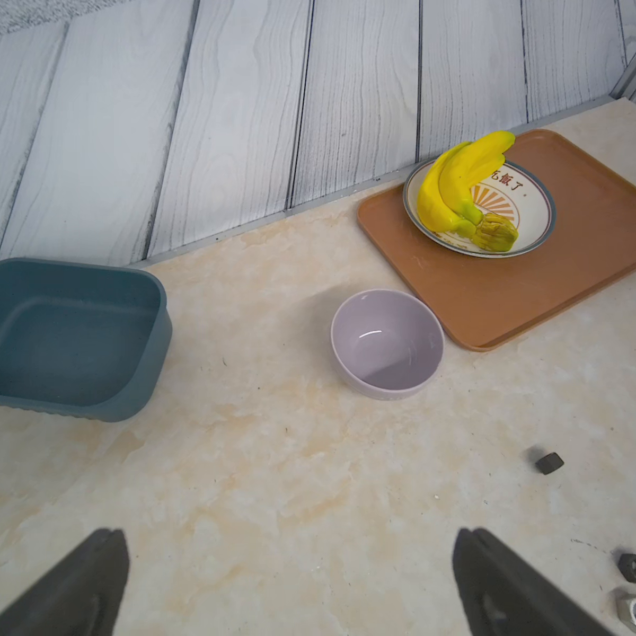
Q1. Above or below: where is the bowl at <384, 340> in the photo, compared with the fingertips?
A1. Above.

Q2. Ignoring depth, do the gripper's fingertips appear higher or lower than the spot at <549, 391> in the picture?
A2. Lower.

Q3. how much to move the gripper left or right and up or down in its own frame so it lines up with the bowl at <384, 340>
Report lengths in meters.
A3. 0.118 right and 0.095 down

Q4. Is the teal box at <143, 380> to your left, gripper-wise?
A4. Yes.

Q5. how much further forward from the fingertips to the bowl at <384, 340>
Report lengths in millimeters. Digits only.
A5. 291

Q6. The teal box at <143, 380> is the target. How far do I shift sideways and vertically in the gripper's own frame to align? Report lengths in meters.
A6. 0.140 left and 0.117 down

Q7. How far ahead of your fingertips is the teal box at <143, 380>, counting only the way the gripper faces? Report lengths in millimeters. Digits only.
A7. 249

